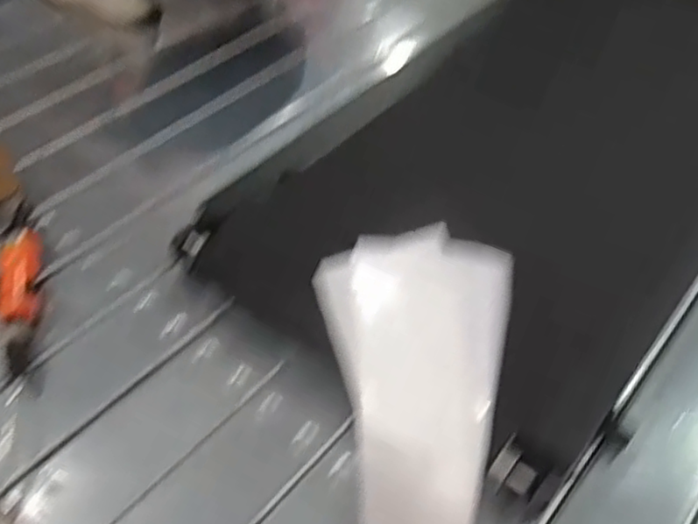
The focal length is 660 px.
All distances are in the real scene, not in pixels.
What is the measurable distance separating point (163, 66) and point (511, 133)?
0.676 metres

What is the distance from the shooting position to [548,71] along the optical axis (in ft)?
4.125

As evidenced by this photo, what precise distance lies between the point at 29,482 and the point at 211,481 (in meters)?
0.171

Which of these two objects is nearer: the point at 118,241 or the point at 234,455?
the point at 234,455

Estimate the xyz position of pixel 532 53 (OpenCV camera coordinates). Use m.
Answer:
(0.346, -0.395, 1.253)

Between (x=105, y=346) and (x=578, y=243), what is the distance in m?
0.878

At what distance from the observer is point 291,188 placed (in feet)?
2.778

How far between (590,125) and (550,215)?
0.594ft

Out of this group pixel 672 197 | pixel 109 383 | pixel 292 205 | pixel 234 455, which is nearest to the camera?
pixel 234 455

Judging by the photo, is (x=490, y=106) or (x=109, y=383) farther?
(x=490, y=106)

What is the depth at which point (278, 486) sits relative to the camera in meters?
0.627

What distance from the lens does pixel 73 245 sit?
0.844m

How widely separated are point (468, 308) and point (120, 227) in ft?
2.105

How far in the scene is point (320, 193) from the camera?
86.8 centimetres

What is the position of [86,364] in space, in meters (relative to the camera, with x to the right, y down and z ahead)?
(-0.285, 0.111, 0.724)

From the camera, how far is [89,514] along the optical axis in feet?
2.006

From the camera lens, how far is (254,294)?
0.854 meters

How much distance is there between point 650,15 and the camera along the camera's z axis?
1.206 meters

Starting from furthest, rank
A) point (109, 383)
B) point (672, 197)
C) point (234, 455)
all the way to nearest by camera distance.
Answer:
point (672, 197)
point (109, 383)
point (234, 455)

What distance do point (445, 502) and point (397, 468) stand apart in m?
0.037

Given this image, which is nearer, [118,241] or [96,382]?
[96,382]

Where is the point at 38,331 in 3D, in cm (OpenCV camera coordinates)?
(-34.4, 7.7, 74.0)

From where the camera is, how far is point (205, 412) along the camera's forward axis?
2.212ft
